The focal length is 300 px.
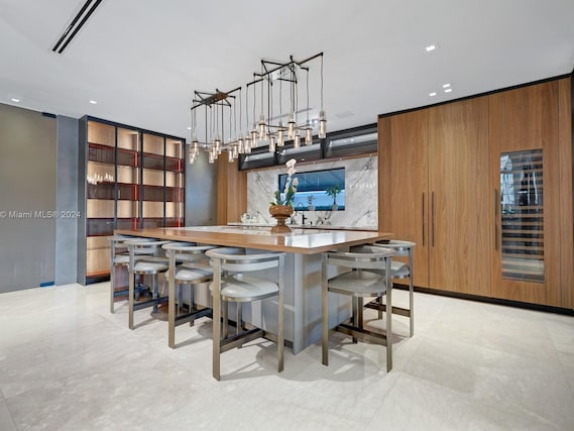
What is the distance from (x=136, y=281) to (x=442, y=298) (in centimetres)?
428

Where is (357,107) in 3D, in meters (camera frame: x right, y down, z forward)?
(1.04, -1.60, 4.44)

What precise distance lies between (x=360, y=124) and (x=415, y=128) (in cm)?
111

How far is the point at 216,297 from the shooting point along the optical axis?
2017mm

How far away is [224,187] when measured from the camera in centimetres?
696

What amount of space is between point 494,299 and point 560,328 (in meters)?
0.80

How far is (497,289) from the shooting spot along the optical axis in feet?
12.5

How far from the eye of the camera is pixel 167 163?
597 centimetres

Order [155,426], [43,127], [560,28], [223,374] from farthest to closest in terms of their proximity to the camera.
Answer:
[43,127] > [560,28] > [223,374] > [155,426]

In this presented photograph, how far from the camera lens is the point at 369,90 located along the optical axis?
12.6 feet

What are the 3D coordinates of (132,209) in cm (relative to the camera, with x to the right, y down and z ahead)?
(-289, -11, 540)

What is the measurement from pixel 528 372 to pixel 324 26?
304cm

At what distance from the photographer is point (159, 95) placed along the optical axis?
3898mm

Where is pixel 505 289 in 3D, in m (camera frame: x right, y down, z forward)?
(2.67, 0.90, 3.75)

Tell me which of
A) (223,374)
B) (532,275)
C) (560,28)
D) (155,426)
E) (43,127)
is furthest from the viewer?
(43,127)

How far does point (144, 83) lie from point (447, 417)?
165 inches

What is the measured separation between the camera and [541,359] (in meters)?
2.37

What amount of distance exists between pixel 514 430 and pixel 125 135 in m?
6.11

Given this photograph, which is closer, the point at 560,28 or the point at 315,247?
the point at 315,247

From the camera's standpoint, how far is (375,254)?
207 centimetres

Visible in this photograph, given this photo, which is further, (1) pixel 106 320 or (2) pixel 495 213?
(2) pixel 495 213

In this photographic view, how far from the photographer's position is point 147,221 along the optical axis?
563 centimetres

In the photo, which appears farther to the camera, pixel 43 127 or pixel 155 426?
pixel 43 127
